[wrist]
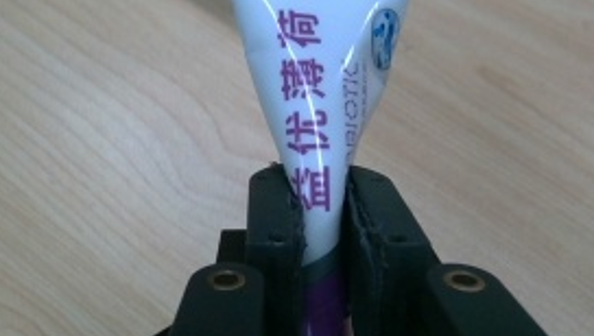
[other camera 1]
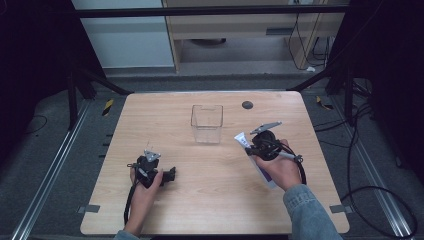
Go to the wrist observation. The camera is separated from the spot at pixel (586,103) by 231mm.
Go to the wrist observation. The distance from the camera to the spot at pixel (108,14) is 249mm.
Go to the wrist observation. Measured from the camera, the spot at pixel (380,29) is 91mm away.
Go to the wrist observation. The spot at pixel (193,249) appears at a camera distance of 204mm.
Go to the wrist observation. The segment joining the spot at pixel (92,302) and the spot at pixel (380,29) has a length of 168mm.
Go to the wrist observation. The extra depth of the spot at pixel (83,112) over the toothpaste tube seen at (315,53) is 139mm.
